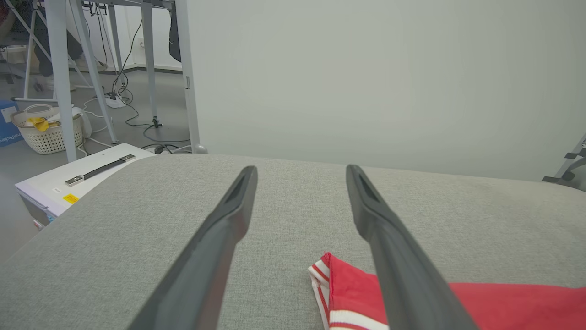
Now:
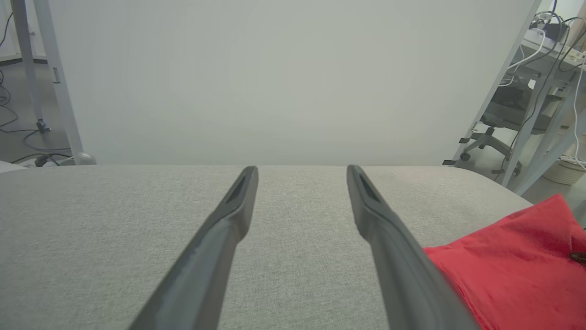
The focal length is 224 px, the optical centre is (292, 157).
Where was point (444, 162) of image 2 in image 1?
[544, 179]
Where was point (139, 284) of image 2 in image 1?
[280, 245]
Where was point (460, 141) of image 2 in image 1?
[566, 156]
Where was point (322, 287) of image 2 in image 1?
hidden
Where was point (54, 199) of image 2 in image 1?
[204, 177]
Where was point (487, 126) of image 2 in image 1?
out of view
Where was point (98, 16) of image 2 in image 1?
[224, 35]
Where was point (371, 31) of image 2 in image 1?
[470, 37]
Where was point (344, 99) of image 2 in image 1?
[434, 105]
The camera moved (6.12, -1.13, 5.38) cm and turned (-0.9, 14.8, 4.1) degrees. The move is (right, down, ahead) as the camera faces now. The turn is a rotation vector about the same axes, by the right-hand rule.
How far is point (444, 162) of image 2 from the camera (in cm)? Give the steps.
Match in image 1: (544, 179)
Lens distortion: too large to triangulate
Depth: about 75.8 cm
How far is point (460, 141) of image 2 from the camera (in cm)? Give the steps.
Match in image 1: (566, 156)
Lens distortion: too large to triangulate
Depth: about 72.8 cm
